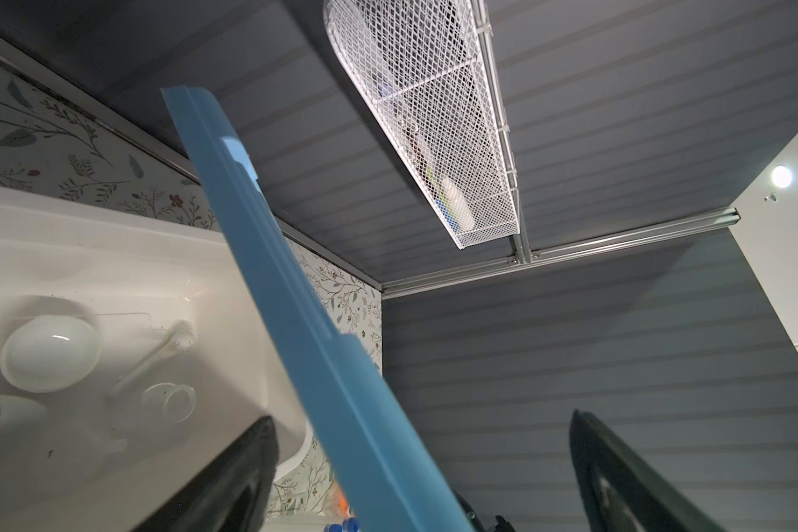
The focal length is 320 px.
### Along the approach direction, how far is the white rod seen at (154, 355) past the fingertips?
About 23.2 centimeters, forward only.

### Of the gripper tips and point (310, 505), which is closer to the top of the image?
The gripper tips are closer to the top edge than point (310, 505).

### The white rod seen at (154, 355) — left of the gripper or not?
Yes

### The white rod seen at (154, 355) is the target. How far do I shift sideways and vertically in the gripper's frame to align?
Go 32.5 centimeters to the left and 18.8 centimeters down.

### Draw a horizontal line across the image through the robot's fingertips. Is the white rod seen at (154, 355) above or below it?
In the image, the white rod seen at (154, 355) is above the robot's fingertips.

